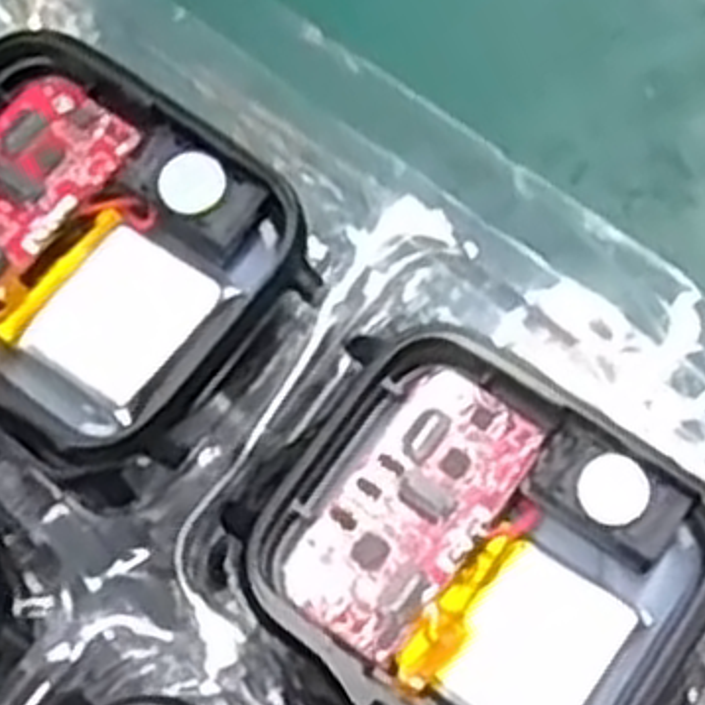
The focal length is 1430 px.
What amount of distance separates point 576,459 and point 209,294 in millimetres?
42

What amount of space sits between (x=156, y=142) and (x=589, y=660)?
0.236 ft

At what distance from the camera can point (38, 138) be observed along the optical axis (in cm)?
15.9

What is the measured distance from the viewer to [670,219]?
9.22 inches

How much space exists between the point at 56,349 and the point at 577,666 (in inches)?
2.49

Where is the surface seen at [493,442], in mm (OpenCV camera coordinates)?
(15, 9, 149)

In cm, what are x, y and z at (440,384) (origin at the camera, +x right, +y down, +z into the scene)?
(0.9, 0.3, 15.1)

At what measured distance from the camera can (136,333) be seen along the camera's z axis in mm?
151

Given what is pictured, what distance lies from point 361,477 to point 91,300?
35 millimetres

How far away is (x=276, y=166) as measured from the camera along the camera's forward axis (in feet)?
0.508

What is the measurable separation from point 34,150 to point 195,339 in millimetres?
29

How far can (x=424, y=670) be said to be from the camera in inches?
5.50

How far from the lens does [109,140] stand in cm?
15.9

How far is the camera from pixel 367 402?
0.150 metres

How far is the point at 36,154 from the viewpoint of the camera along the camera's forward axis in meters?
0.158

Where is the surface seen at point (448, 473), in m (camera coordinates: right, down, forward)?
(0.010, 0.013, 0.148)

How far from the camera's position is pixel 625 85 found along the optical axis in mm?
243

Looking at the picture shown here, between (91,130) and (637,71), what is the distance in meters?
0.118
